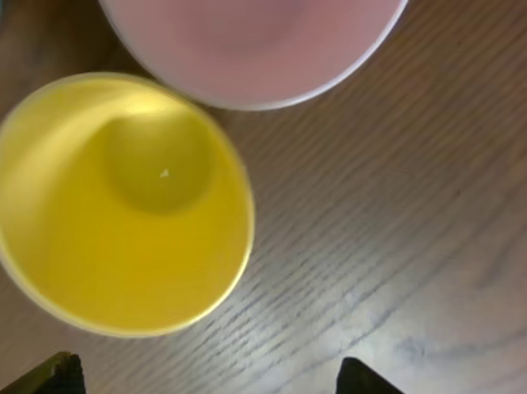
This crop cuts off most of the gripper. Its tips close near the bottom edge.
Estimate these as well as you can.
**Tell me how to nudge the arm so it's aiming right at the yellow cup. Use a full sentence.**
Before approaching the yellow cup, the arm must first move 1.5 in to the left and 0.1 in up.

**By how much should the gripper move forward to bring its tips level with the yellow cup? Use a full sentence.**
The remaining forward travel before the fingers are even with the yellow cup is 4.3 in.

